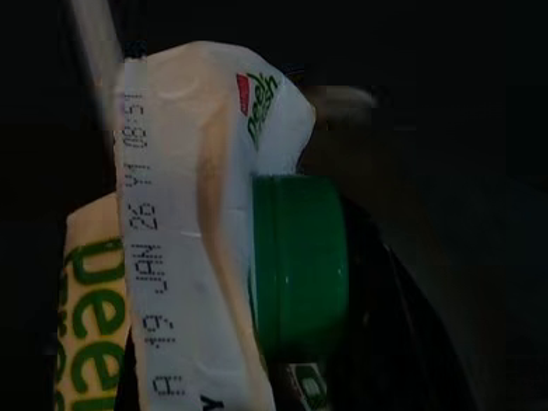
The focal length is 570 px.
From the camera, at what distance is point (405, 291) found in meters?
0.08

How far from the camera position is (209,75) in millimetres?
89

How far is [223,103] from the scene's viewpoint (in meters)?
0.09

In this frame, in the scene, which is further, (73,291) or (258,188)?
(73,291)

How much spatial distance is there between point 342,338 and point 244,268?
16mm

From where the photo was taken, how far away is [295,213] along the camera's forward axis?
81mm

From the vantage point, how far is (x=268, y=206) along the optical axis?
0.268 ft

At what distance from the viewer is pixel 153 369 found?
0.221ft

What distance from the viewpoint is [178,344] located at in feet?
0.23

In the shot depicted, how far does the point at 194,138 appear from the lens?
0.273 feet

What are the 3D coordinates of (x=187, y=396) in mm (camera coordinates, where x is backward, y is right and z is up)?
(-67, -10, -22)

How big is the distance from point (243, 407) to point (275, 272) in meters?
0.02

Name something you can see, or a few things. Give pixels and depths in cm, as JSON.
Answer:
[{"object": "carton", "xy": [195, 279], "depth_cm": 7.3}]

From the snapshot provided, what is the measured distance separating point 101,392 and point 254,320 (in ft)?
0.16

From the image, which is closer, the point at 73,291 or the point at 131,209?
the point at 131,209

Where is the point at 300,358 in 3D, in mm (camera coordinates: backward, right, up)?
(-77, 3, -20)

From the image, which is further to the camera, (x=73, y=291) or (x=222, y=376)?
(x=73, y=291)

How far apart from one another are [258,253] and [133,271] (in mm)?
17
